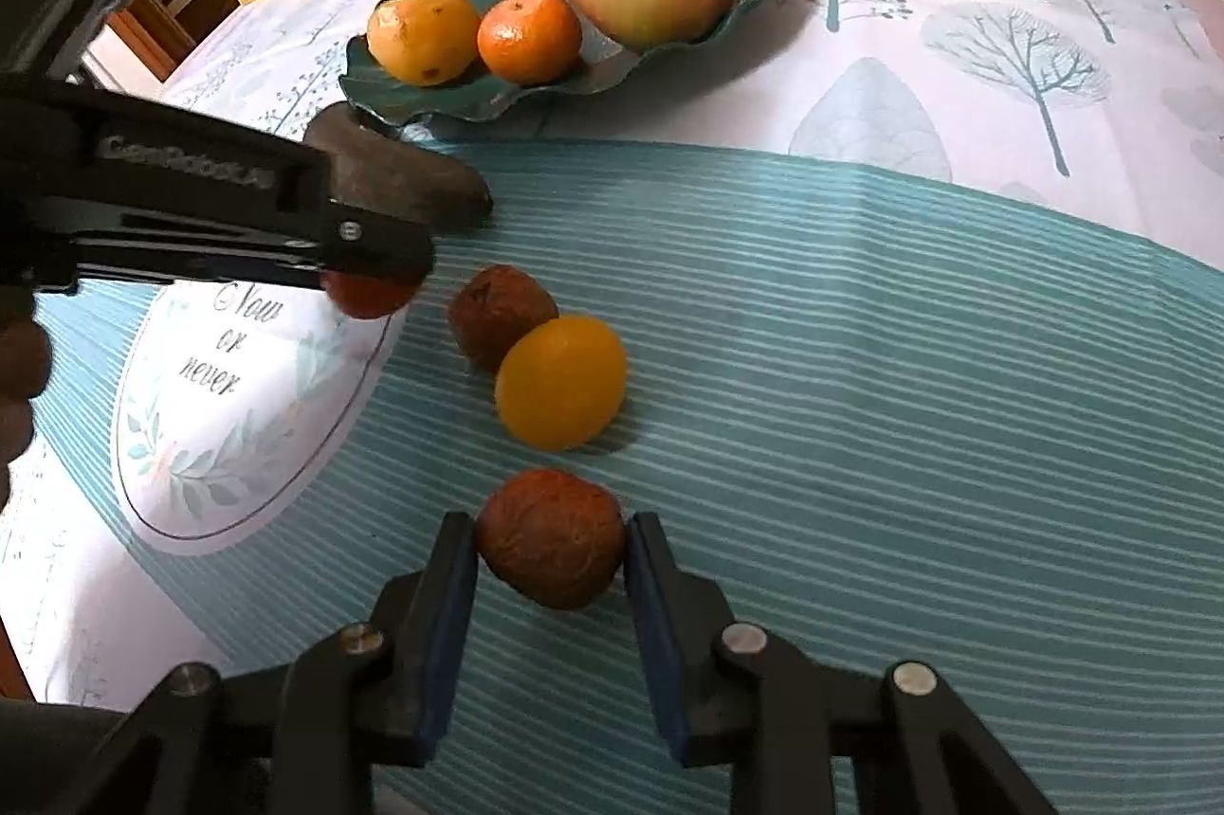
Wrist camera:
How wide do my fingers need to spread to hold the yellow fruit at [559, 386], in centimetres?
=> 3.6
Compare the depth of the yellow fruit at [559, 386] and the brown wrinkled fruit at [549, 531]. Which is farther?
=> yellow fruit
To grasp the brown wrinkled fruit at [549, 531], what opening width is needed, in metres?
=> 0.031
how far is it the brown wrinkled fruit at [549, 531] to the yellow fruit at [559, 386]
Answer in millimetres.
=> 39
